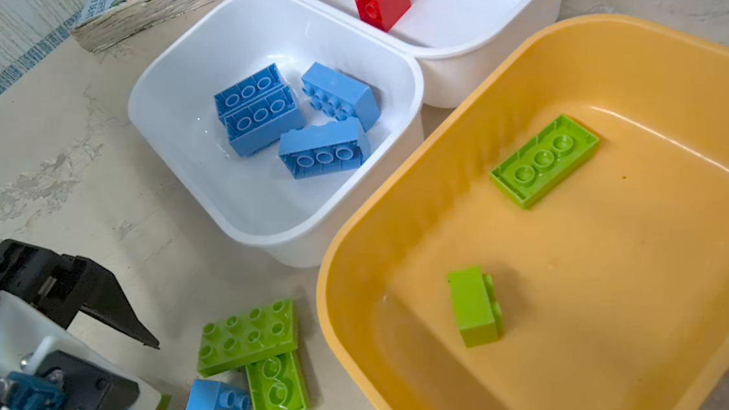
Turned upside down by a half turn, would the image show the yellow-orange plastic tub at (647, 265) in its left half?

yes

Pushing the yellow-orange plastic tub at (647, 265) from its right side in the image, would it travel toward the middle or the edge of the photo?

the middle

